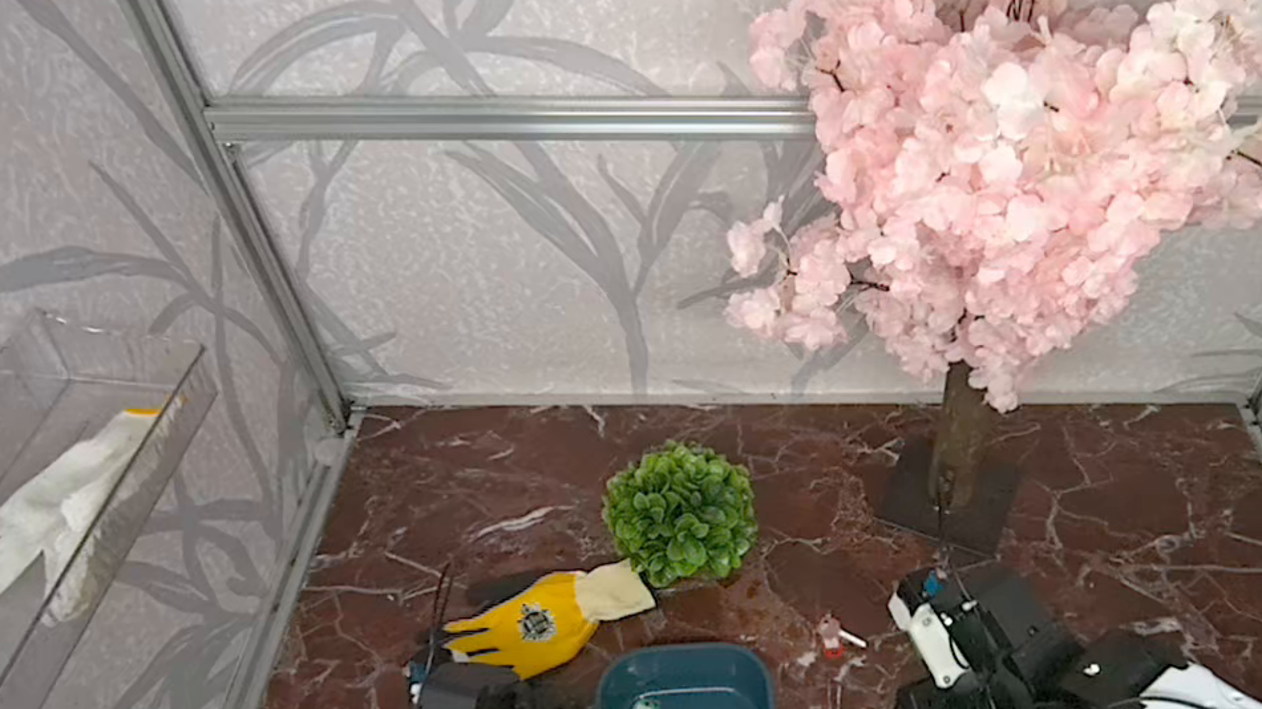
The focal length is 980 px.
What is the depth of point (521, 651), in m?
0.989
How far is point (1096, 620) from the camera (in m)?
1.036
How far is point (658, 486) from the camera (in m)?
0.953
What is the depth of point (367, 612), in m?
1.044
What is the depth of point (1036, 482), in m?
1.152
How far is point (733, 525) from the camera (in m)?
0.965
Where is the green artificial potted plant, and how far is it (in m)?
(682, 511), 0.955 m
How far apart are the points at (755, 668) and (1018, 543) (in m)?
0.358
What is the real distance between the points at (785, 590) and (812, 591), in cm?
3.0
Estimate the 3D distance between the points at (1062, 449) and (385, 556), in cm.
80.1
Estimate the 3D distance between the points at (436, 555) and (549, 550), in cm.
12.5
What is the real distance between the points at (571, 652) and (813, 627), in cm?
25.1
